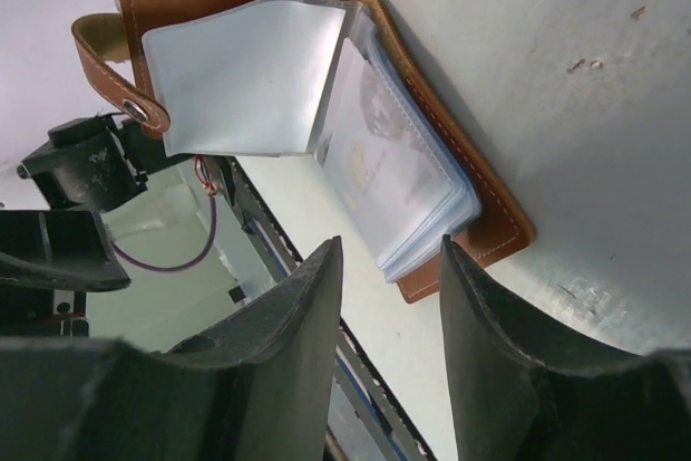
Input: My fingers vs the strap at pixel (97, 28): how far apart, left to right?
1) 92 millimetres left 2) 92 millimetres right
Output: 1
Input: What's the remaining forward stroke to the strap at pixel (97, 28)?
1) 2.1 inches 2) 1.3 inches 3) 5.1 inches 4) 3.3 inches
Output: 1
